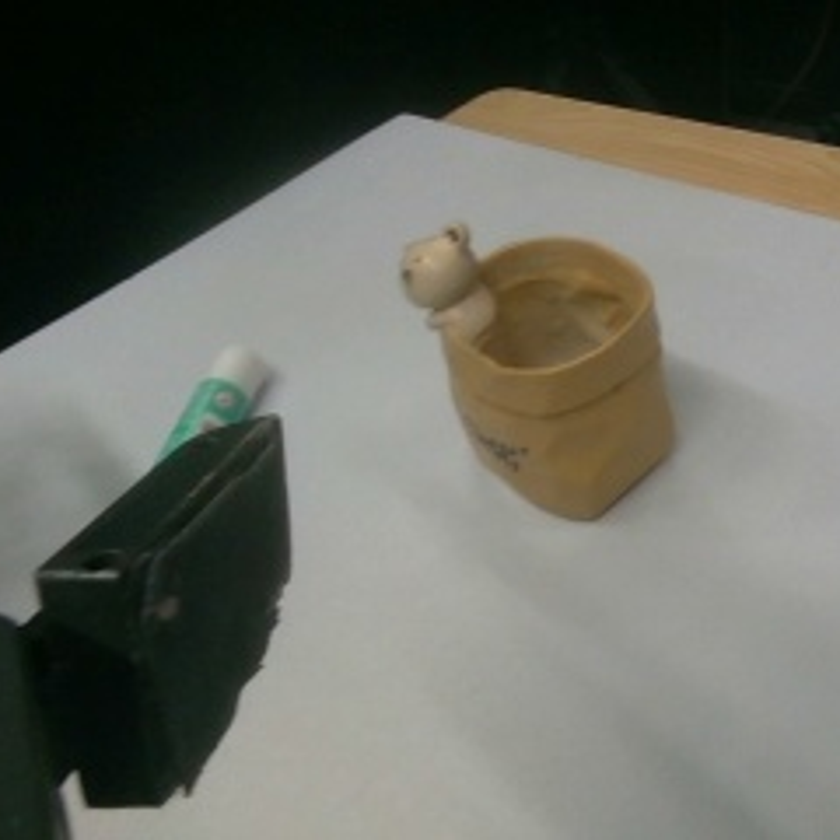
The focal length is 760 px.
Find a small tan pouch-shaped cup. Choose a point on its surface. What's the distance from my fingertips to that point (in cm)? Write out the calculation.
Where the fingertips would meet: at (563, 463), depth: about 11.2 cm
Small tan pouch-shaped cup: at (558, 376), depth: about 23.2 cm
Ahead = object depth - fingertip depth = 23.2 - 11.2 = 12.0 cm
Right of the fingertips: about 0.8 cm
Down from the fingertips: about -2.0 cm
Total distance = sqrt(ahead^2 + right^2 + down^2) = sqrt(12.0^2 + 0.8^2 + (-2.0)^2) = 12.2 cm
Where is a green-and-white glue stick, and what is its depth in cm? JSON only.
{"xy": [222, 397], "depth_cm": 35.9}
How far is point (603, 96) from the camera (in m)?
1.595
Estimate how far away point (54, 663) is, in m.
0.063
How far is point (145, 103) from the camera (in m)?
0.897
